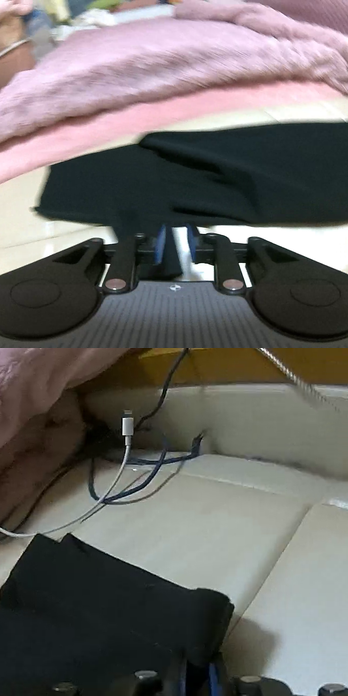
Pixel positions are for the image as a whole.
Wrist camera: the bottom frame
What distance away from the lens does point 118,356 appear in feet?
1.037

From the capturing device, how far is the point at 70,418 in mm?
406

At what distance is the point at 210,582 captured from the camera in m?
0.215

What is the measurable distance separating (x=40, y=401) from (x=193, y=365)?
0.140 meters

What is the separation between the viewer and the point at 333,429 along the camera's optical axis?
24.0 centimetres

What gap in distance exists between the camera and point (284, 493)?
9.73 inches

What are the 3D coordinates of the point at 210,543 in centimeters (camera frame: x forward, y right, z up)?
(23.5, 2.2, -1.3)

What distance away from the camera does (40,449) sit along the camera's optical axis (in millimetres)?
398

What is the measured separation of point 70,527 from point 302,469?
0.635ft

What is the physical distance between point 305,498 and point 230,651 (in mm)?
114

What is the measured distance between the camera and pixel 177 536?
252 millimetres

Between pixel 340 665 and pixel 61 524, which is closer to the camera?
pixel 340 665

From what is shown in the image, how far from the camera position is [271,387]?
0.830 feet

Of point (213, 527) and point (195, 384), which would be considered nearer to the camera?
point (213, 527)

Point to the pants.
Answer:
(81, 624)

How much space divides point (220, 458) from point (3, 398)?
19.2 centimetres

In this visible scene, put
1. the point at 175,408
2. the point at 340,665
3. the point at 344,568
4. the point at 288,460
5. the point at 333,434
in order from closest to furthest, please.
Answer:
the point at 340,665, the point at 344,568, the point at 333,434, the point at 288,460, the point at 175,408

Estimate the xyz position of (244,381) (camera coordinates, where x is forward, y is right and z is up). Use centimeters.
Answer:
(26.7, 5.1, 10.6)
